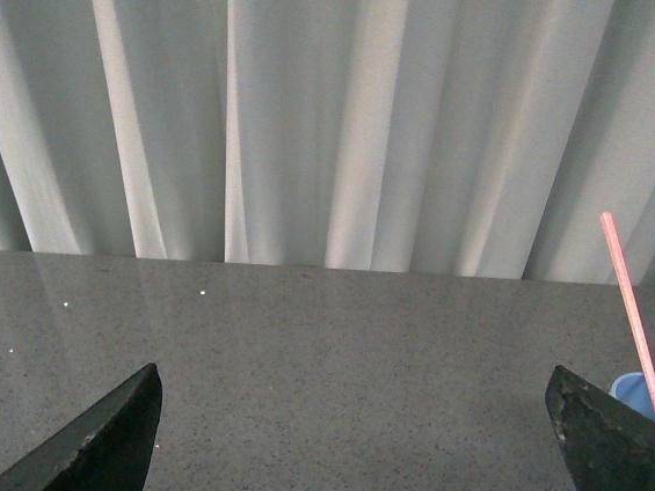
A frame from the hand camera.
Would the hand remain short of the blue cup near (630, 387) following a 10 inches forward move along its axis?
no

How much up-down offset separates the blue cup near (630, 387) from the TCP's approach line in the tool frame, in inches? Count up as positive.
-6.9

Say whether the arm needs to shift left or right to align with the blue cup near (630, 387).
right

